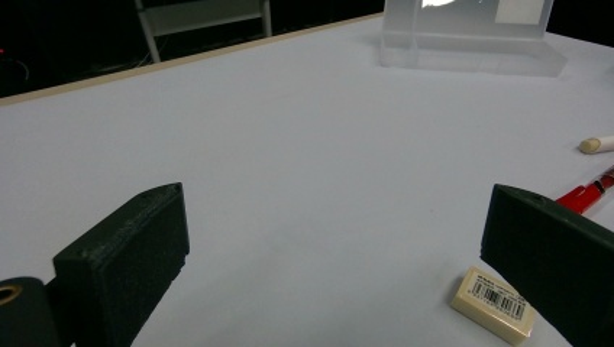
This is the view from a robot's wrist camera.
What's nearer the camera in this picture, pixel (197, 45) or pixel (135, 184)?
pixel (135, 184)
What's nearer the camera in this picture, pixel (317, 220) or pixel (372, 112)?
pixel (317, 220)
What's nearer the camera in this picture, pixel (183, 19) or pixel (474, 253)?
pixel (474, 253)
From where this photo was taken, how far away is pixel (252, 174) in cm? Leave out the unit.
24.4
